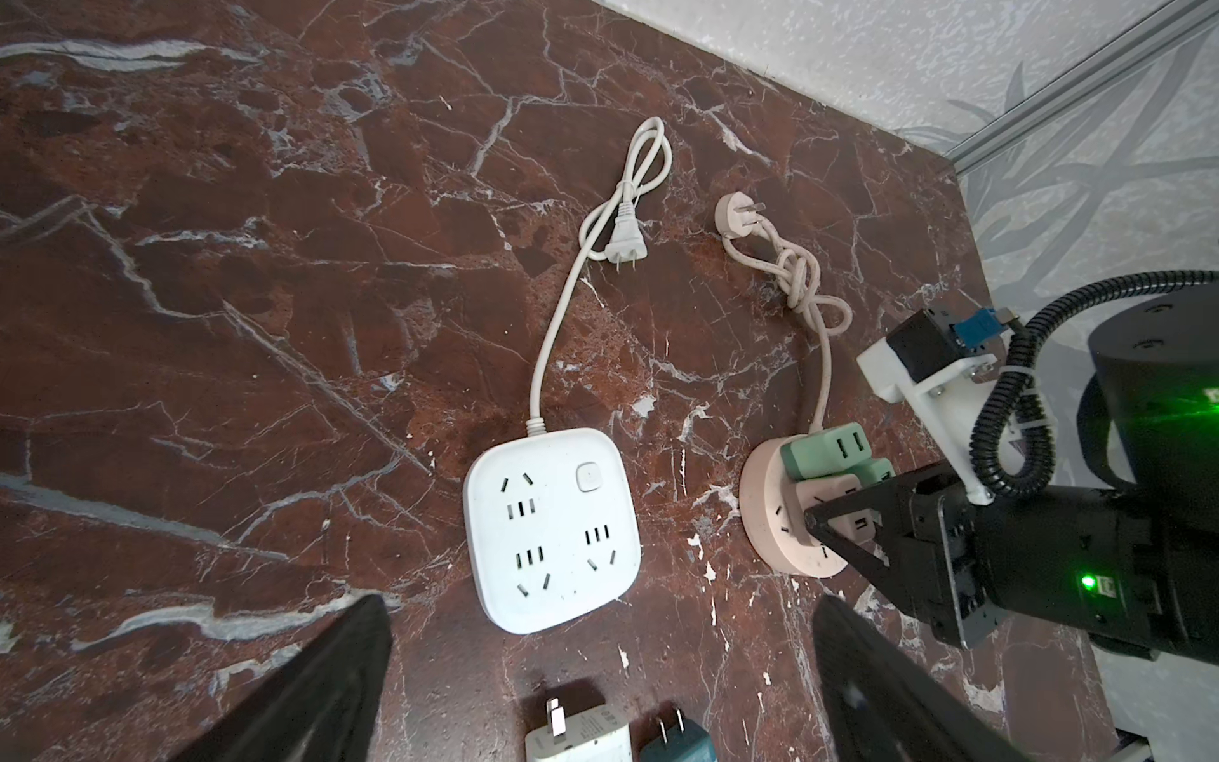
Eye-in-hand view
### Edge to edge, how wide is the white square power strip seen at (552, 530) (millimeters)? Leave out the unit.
99

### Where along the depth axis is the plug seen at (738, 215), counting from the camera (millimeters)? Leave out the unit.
379

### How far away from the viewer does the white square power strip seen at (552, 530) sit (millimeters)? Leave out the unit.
247

